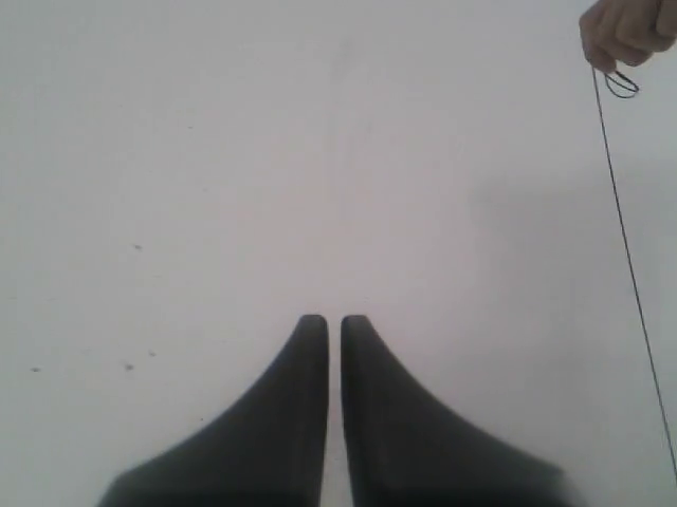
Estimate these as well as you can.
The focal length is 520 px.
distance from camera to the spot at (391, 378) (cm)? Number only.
8.5
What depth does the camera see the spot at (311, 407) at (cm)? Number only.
7.8
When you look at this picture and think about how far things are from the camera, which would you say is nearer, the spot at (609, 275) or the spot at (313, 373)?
spot at (313, 373)
